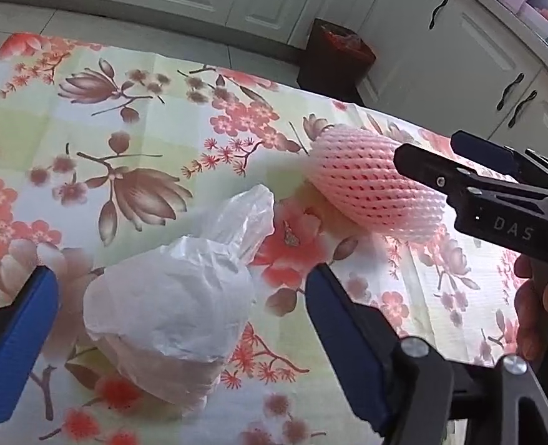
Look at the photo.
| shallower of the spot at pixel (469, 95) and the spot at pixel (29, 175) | The spot at pixel (29, 175). |
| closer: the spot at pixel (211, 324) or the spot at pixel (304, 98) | The spot at pixel (211, 324). |
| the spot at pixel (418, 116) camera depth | 1255 mm. |
